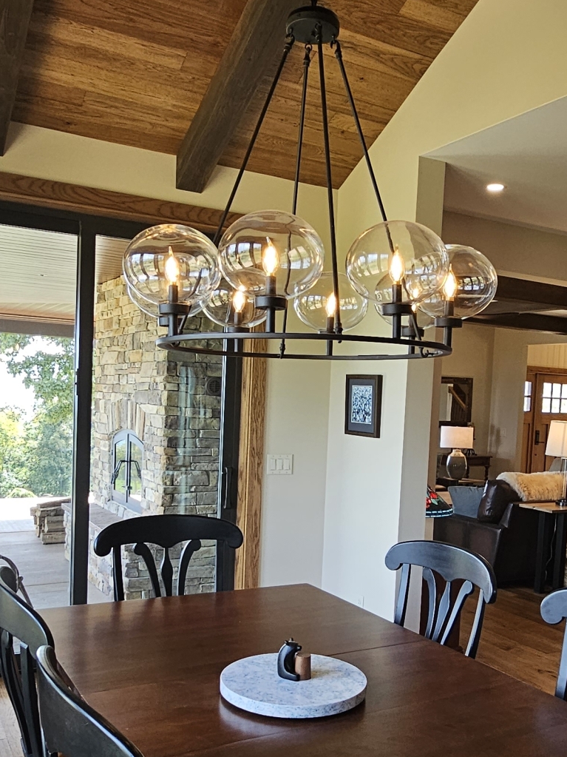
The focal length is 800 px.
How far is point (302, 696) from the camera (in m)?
1.904
